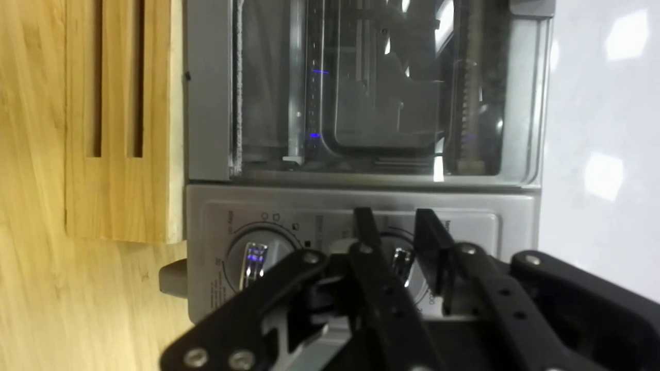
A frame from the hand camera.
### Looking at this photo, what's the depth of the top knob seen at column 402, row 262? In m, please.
0.176

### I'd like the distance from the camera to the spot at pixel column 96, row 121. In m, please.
0.191

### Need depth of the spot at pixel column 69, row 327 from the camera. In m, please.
0.207

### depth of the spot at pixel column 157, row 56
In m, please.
0.178

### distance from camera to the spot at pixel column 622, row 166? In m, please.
0.597

